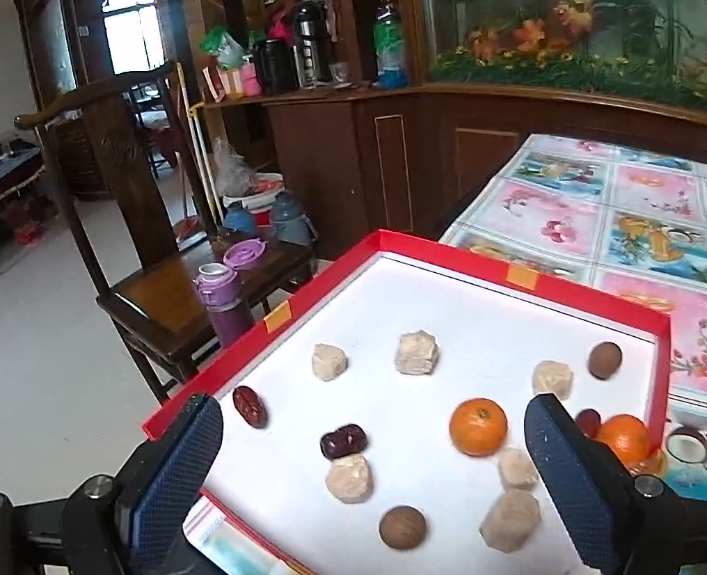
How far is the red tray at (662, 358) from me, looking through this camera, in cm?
23.6 centimeters
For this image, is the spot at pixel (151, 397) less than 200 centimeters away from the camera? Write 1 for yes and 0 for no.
1
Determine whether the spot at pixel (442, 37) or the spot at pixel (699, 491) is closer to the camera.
The spot at pixel (699, 491)
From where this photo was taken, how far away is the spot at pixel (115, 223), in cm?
281.1 centimeters
